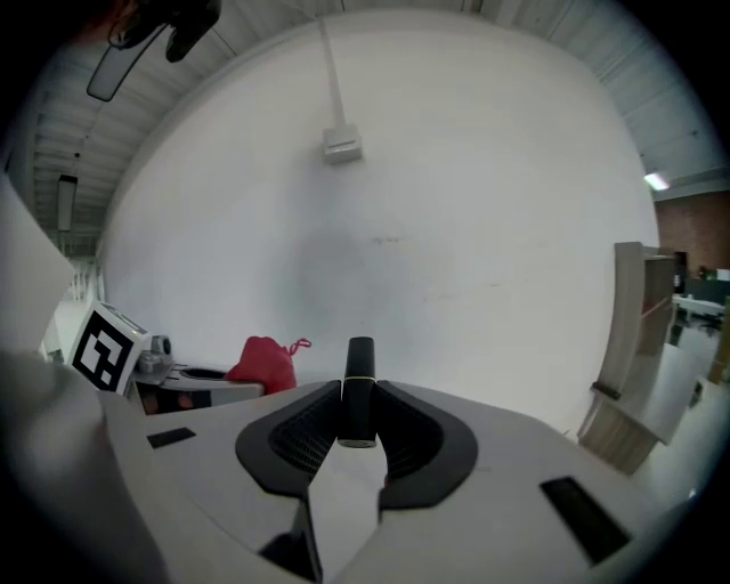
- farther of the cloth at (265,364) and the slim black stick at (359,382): The cloth.
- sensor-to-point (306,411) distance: 70 mm.
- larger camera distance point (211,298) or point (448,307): Point (211,298).
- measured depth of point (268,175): 395 mm.
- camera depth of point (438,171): 342 mm.
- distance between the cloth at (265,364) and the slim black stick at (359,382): 122 mm.
